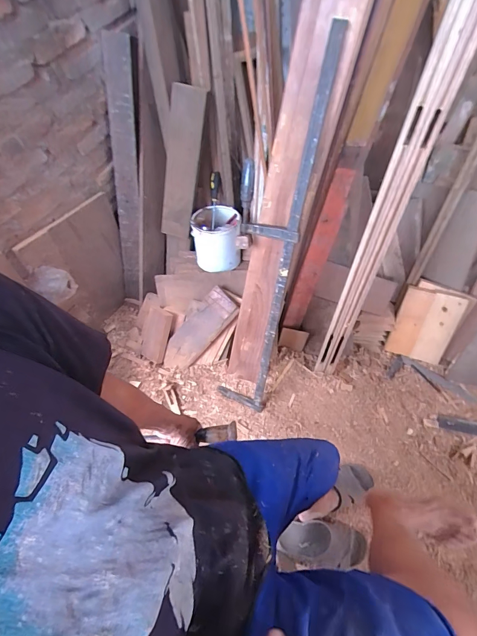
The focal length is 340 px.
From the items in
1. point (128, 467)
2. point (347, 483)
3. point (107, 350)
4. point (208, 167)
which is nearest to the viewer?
point (128, 467)

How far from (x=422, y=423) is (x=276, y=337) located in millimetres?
595

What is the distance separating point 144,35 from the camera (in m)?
1.045

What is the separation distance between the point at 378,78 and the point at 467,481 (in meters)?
1.201

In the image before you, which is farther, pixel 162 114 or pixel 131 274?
pixel 131 274

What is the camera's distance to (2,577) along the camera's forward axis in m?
0.190

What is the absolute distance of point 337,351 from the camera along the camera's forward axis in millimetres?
1217

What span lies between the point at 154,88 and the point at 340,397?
4.103 ft

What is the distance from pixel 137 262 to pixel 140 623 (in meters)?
1.317

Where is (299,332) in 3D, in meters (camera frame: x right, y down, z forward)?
(0.242, 0.059, 1.338)

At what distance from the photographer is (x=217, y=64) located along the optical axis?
1.020m

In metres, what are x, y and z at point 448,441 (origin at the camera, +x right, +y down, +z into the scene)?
(0.711, 0.417, 1.133)

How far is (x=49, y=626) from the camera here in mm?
204

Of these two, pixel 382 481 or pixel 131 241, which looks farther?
pixel 131 241

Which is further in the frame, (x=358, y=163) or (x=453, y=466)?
(x=453, y=466)

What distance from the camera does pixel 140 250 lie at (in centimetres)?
139.3

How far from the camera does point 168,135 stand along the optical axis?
1171 mm

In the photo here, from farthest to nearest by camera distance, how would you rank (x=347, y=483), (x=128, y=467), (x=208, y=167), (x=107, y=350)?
(x=208, y=167) → (x=347, y=483) → (x=107, y=350) → (x=128, y=467)

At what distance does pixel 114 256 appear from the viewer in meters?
1.451

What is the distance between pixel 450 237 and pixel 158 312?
109.8 cm

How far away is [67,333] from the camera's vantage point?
36.3 cm

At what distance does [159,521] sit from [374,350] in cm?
119.5

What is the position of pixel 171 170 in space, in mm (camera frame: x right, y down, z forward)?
(-244, -535, 1214)
